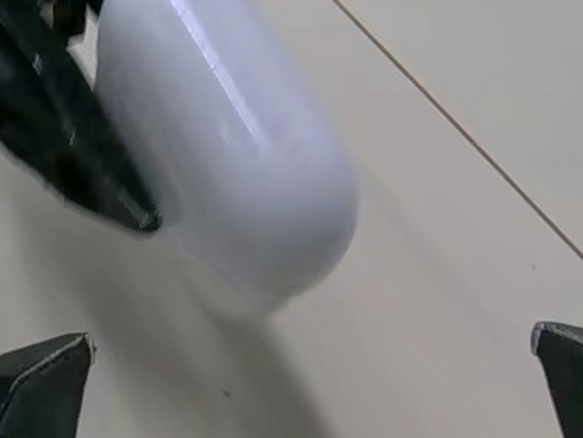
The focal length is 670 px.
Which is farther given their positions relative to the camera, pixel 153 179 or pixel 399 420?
pixel 399 420

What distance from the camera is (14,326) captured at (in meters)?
0.203

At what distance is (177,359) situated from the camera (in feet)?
0.680

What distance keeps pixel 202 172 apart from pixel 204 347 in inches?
4.74

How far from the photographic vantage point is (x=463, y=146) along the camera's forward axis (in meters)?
0.312

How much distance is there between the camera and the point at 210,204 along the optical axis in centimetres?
10.2

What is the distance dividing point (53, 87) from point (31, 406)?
0.198ft

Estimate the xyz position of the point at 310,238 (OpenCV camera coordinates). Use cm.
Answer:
(0.3, 0.3, 10.0)

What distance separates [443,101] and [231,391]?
0.196 metres

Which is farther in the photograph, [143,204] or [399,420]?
[399,420]

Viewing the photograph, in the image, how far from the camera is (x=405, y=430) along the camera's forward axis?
0.201m

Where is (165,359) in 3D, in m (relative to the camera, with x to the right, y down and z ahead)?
(-0.040, 0.044, 0.206)

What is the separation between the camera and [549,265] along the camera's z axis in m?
0.264

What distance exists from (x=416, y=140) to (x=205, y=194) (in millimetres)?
222

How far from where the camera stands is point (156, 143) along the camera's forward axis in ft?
0.356

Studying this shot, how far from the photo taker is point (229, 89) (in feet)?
0.333

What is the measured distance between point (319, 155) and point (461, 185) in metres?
0.204

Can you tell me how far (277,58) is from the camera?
108 millimetres

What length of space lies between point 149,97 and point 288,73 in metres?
0.022

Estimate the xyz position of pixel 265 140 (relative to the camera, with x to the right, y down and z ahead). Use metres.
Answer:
(-0.004, -0.011, 0.099)
